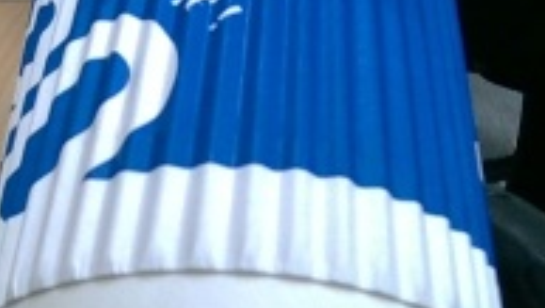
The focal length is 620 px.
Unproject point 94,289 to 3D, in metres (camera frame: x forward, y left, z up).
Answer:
(0.054, 0.016, -0.012)

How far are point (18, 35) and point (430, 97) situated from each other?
1.111 ft

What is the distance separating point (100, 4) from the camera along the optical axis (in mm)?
68

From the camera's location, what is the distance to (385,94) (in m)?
0.067

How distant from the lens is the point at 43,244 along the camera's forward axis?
0.057m

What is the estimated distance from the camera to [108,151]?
0.059 meters

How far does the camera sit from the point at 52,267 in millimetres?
55

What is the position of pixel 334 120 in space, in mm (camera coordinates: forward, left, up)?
(62, -6, 3)

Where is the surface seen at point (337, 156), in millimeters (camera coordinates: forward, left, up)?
(61, -6, 0)

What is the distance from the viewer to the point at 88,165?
0.059 m

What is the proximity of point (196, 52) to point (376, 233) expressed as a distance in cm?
2.5

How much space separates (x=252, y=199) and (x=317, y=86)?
0.56 inches

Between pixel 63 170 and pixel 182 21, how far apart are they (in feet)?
0.066

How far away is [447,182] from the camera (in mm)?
69

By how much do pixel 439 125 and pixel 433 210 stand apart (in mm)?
11

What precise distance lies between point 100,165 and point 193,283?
0.015 meters

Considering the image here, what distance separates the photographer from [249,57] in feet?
0.207

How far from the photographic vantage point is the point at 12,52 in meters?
0.343
